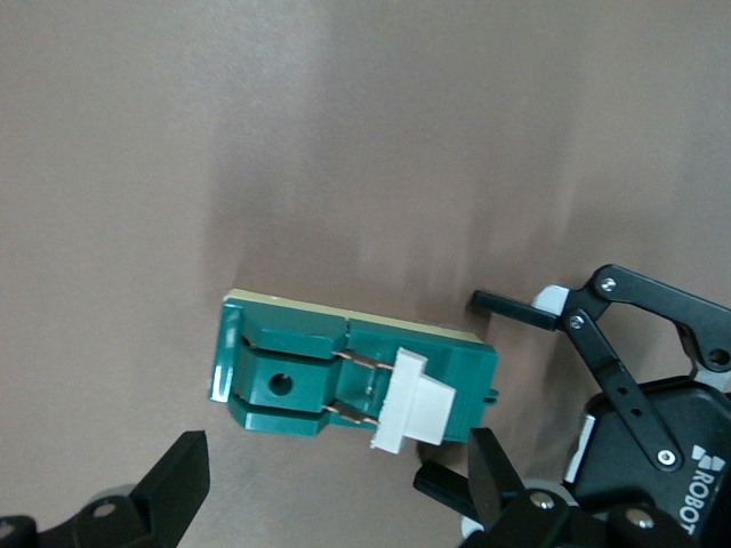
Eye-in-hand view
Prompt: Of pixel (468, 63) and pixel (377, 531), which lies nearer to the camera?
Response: Pixel (468, 63)

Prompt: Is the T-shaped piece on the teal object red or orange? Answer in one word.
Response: White

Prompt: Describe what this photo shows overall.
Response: A teal plastic object with a white piece and two metal springs lies on a plain, slightly shiny beige surface. A black robotic gripper reaches in from the right, with its open fingers near the object. Another black mechanical part shows at the lower left.

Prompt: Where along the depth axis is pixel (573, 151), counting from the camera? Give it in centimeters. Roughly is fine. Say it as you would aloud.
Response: Twenty-one centimetres

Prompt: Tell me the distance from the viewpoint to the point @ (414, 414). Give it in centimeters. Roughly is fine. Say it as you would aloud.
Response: Sixteen centimetres

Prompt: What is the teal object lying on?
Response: The teal object is lying on a plain greyish-beige surface.

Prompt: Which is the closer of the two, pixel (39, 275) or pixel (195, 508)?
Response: Pixel (195, 508)

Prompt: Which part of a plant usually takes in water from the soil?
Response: The roots usually take in water from the soil.

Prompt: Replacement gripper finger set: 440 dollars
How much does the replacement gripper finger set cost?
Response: The replacement gripper finger set costs 440 dollars.

